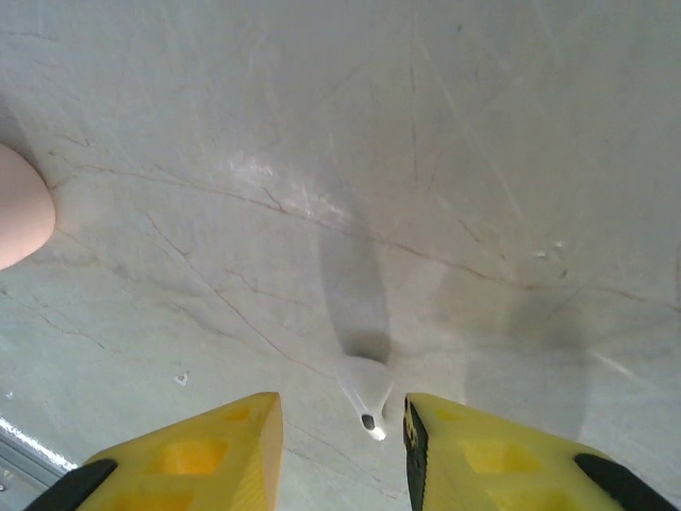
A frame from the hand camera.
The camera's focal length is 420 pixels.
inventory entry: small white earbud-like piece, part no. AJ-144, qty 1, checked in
How far apart are the whitish earbud at column 367, row 399 and the desk at column 479, row 160 in real space, point to point, in meters? Format: JSON
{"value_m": 0.07}
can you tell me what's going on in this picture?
a gripper with two yellow fingers is over a grey, veined surface with a small white earbud-like piece between the fingertips and a rounded pinkish object at the left edge.
distance from point column 550, row 151 to point column 464, row 491, in meters? Format: JSON
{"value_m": 0.06}
Measured from the camera, is point column 34, row 313 farther than the desk at column 479, row 160? Format: JSON
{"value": true}
how far apart point column 90, row 406 and point column 504, row 332
Report lengths in meters. Format: JSON
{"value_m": 0.20}
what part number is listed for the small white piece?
AJ-144
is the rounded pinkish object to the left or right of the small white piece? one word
left
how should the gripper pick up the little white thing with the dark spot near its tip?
gently, with a light squeeze
